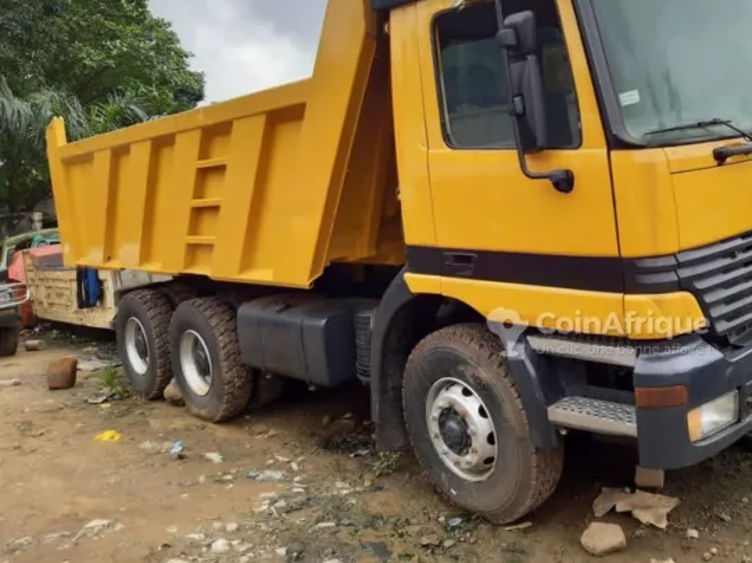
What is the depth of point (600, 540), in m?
3.254
